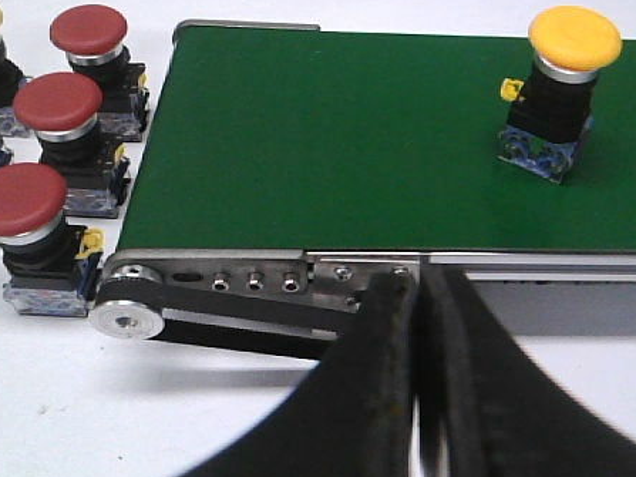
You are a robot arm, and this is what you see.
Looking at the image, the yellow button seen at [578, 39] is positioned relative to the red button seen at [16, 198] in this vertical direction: up.
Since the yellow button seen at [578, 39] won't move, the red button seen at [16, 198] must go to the right in the image to meet it.
